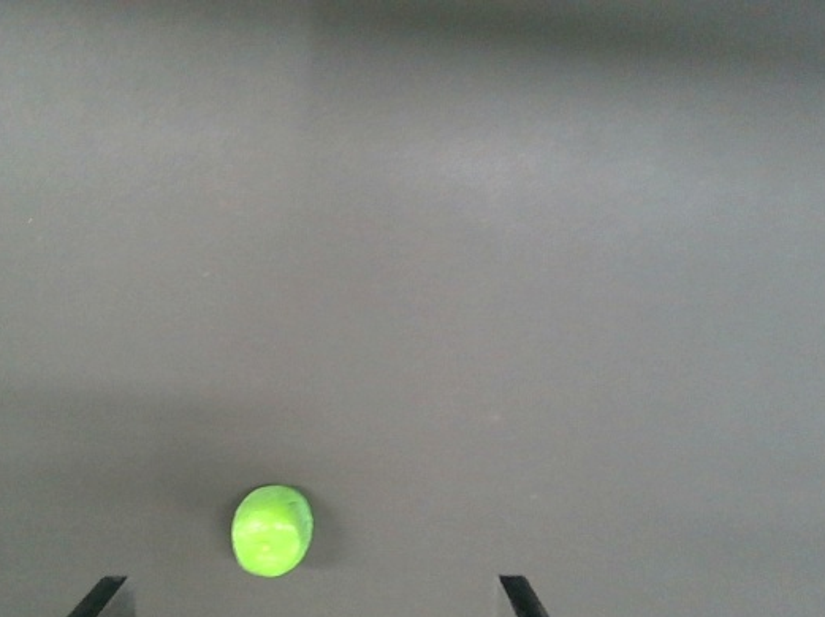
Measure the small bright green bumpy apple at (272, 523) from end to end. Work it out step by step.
Real size ≈ 8.3 cm
Edge pixels: (272, 486), (272, 576)
Apparent size = 576 − 486 = 90 px
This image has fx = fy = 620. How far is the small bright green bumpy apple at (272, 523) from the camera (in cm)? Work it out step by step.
Distance = focal length × real size ÷ apparent size = 620 × 8.3 ÷ 90 = 57.2 cm
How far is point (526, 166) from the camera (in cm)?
51.9
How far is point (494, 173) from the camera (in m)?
0.52
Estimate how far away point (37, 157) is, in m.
0.53
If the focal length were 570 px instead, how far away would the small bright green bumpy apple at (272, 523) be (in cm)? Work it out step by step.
Distance = focal length × real size ÷ apparent size = 570 × 8.3 ÷ 90 = 52.6 cm
